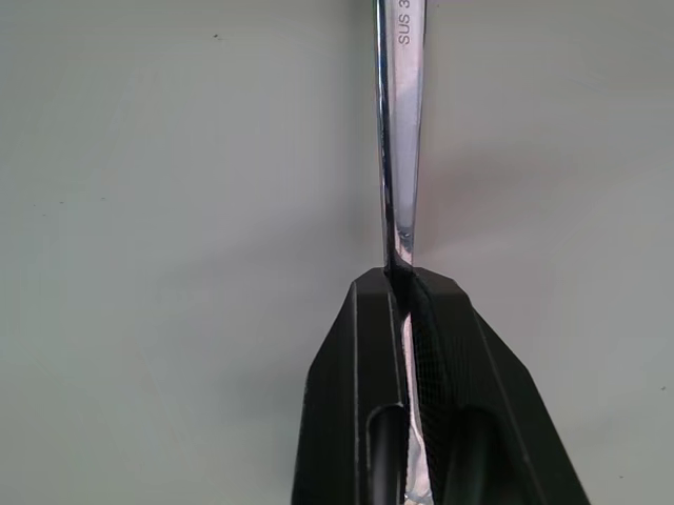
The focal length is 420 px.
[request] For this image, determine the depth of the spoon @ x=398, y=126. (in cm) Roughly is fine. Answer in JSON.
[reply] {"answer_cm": 9}
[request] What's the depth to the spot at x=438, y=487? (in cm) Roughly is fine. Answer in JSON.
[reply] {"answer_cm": 7}
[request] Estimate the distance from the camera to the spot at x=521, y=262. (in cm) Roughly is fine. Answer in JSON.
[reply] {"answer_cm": 11}
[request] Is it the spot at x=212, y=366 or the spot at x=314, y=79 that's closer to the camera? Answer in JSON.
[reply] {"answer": "spot at x=314, y=79"}
